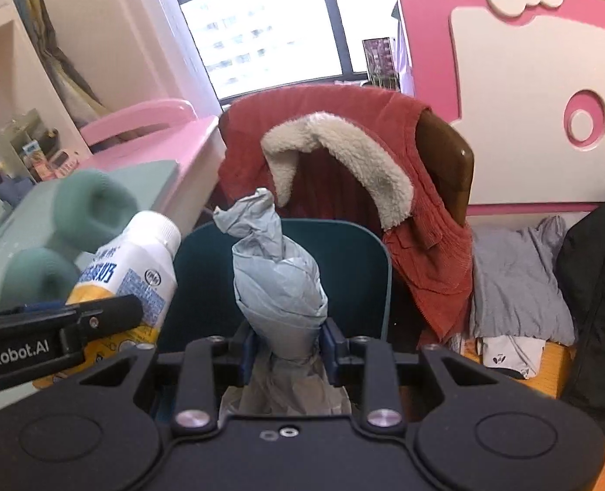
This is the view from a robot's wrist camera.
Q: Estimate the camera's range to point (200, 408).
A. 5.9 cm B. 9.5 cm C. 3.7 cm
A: A
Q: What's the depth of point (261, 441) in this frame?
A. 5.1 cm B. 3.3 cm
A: A
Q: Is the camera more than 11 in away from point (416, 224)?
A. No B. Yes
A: B
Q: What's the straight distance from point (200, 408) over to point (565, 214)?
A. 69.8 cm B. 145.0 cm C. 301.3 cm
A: A
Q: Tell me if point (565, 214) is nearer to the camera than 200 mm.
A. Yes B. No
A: B
